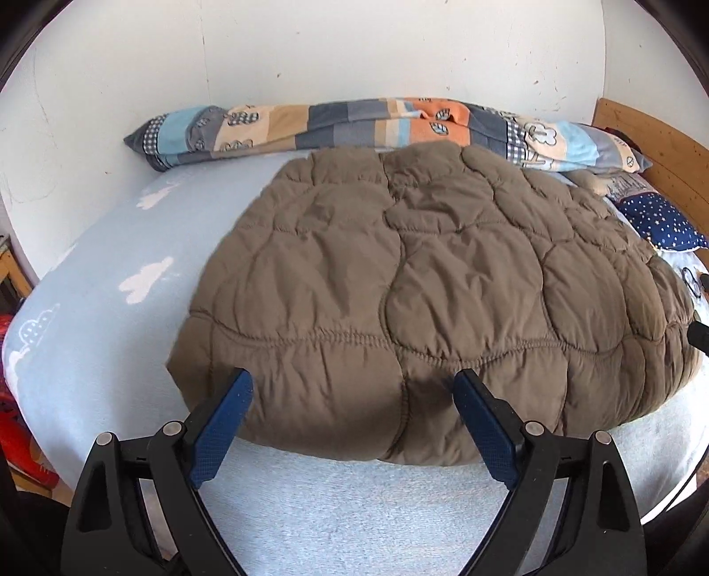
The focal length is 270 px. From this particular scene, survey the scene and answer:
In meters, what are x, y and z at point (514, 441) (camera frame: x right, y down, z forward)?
(0.045, 0.040, 0.058)

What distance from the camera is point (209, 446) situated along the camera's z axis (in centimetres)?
6.5

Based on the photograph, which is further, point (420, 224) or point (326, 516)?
point (420, 224)

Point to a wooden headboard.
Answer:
(652, 138)

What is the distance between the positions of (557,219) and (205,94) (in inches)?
55.63

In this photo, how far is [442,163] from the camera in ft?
0.790

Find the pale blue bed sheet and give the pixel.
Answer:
[111, 355]

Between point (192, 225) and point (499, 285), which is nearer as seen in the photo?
point (499, 285)

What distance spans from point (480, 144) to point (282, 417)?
2.580 feet

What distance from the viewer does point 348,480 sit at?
13.9 cm

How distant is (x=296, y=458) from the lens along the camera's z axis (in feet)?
0.488

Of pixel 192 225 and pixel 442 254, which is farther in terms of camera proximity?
pixel 192 225

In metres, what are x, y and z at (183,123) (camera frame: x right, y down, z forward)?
(-0.505, -0.516, 0.579)

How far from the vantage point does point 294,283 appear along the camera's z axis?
0.142 metres

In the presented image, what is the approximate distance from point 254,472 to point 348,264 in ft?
0.477

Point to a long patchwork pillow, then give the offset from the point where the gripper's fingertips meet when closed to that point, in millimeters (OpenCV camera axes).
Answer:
(355, 124), offset (9, -488, 492)

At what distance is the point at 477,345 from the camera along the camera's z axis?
0.114m

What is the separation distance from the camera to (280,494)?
133 millimetres

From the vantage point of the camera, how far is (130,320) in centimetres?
24.1

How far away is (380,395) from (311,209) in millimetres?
155

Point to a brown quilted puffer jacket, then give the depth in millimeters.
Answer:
(434, 288), 131 millimeters

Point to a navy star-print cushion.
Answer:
[660,222]
